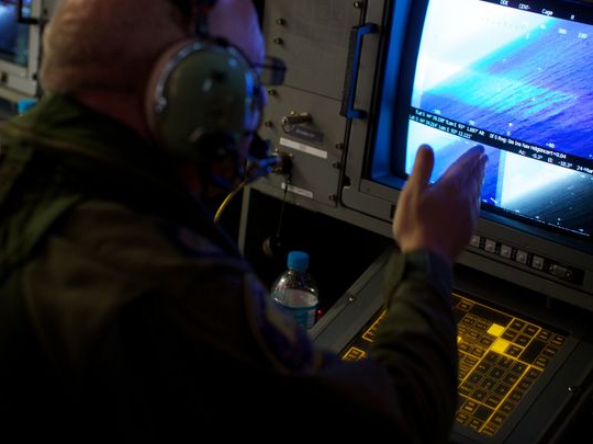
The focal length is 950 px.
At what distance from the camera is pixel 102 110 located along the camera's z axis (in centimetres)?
146

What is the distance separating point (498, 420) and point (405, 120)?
0.80m

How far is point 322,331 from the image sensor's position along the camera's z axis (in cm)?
255

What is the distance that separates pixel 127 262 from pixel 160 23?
376 mm

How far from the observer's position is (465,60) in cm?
233

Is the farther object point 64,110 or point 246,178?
point 246,178

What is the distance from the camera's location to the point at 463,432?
2.21 metres

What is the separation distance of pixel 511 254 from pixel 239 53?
105 cm

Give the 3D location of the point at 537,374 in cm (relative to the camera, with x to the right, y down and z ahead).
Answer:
(59, 37, 230)

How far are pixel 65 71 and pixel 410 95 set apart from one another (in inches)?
46.4

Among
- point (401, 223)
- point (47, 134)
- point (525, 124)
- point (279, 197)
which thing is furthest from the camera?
point (279, 197)

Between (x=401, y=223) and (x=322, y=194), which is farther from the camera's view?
(x=322, y=194)

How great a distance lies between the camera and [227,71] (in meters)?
1.46

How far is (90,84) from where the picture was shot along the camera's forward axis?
146 cm

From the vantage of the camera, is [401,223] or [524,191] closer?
[401,223]

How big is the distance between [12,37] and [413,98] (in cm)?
174

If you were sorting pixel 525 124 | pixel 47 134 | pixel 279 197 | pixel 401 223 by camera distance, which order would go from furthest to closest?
pixel 279 197
pixel 525 124
pixel 401 223
pixel 47 134

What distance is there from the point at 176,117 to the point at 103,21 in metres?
0.18

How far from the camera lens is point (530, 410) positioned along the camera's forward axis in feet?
7.28

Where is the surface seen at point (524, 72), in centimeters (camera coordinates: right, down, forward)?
(54, -35, 223)

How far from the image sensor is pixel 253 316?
1.37m

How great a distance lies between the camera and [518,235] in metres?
2.28

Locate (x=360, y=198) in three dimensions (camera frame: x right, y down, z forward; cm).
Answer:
(17, -6, 255)
